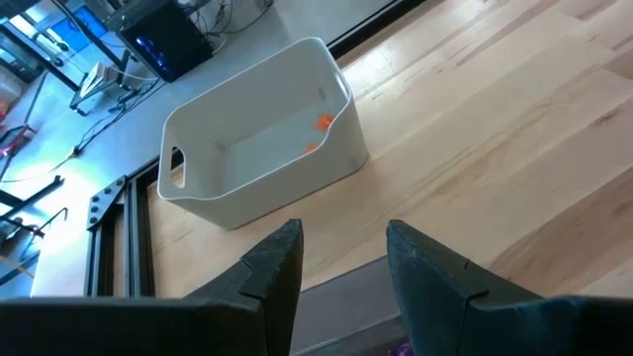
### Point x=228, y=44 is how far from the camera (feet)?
Around 9.1 ft.

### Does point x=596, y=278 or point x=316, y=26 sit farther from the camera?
Point x=316, y=26.

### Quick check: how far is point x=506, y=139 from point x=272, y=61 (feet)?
Around 0.8 ft.

